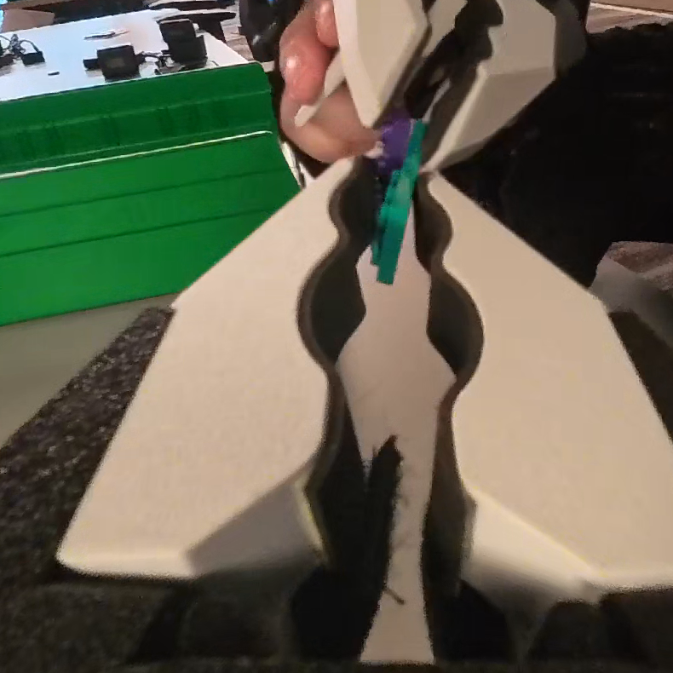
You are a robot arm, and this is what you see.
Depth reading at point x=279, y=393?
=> 84 millimeters.
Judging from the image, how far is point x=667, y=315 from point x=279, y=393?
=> 336 millimeters.
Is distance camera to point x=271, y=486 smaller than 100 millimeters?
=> Yes.
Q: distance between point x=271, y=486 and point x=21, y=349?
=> 403 millimeters.
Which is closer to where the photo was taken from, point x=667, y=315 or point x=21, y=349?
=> Point x=667, y=315.
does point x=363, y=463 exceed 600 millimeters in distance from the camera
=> No.
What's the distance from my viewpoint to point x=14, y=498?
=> 75 millimeters.
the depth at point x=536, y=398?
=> 82 millimeters.
